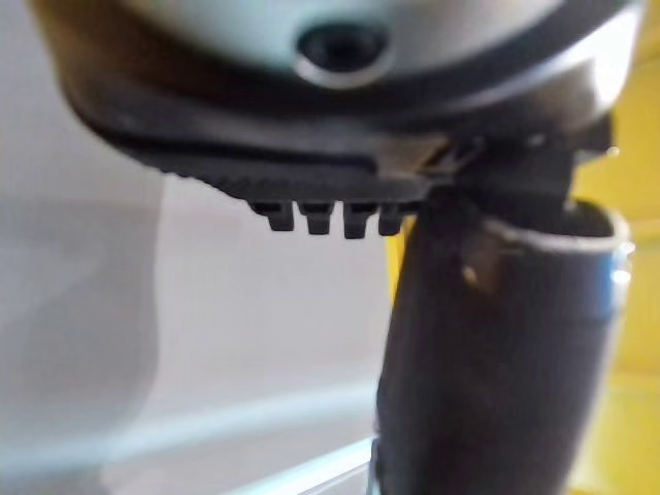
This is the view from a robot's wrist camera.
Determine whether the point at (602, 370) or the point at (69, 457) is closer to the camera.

the point at (602, 370)

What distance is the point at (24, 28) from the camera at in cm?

roughly 17 cm

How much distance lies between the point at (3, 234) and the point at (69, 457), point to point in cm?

roughly 14 cm

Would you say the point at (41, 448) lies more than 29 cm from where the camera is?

no

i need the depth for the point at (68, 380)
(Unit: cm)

roughly 19 cm

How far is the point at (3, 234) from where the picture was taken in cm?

roughly 17 cm

